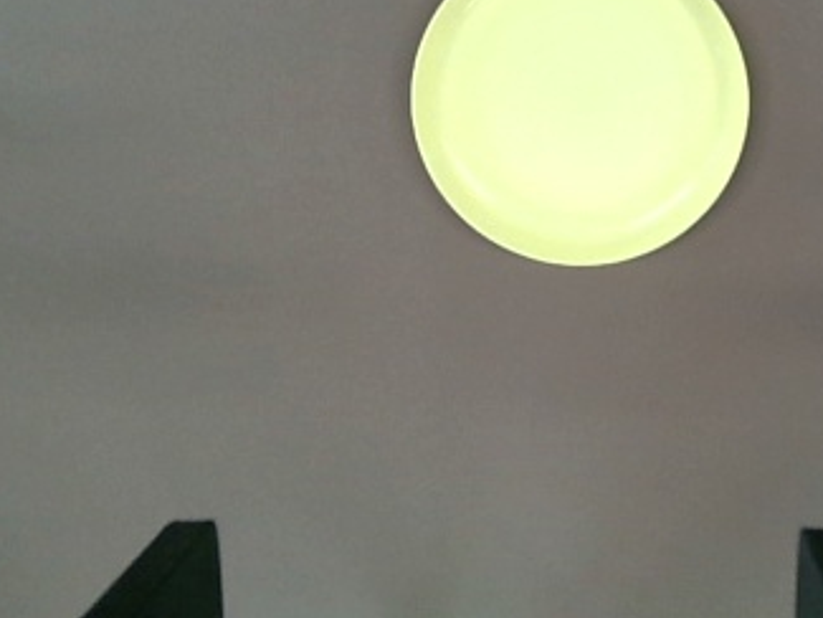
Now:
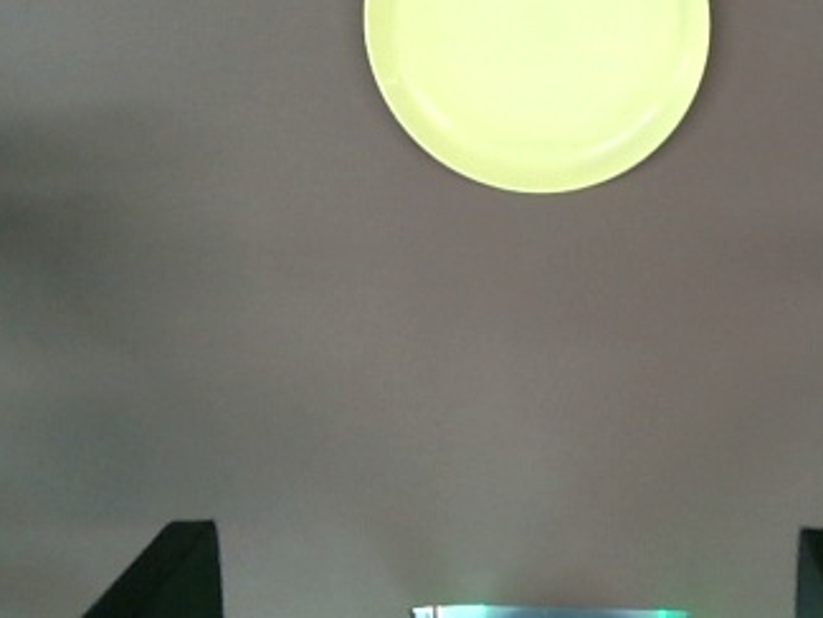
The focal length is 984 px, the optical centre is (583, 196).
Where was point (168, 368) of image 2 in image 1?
[187, 422]
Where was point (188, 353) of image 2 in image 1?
[209, 408]
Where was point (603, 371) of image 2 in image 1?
[623, 443]
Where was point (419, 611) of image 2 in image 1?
out of view
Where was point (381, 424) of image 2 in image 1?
[397, 487]
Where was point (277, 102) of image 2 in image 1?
[318, 164]
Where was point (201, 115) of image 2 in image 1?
[241, 173]
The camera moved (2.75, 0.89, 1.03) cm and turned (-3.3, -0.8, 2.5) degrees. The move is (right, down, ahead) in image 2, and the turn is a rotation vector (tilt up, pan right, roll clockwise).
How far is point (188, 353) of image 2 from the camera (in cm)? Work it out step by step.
In image 1: (209, 408)
Lens distortion: small
Without the rotation = (209, 408) rotated by (3.3, 0.8, -2.5) degrees = (237, 364)
Disparity in x = 237 − 188 = 49 px
Pixels from centre = 237 − 583 = -346 px
Depth = (focal length × move right − pixels from centre × move ahead) / disparity = (984 × 2.75 − (-346) × 1.03) / 49 = (2706 − (-356.38)) / 49 = 3062.38 / 49 = 62.5 cm
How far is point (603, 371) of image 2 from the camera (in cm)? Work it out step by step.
In image 1: (623, 443)
Lens distortion: small
Without the rotation = (623, 443) rotated by (3.3, 0.8, -2.5) degrees = (646, 381)
Disparity in x = 646 − 603 = 43 px
Pixels from centre = 646 − 583 = 63 px
Depth = (focal length × move right − pixels from centre × move ahead) / disparity = (984 × 2.75 − 63 × 1.03) / 43 = (2706 − 64.89) / 43 = 2641.11 / 43 = 61.4 cm
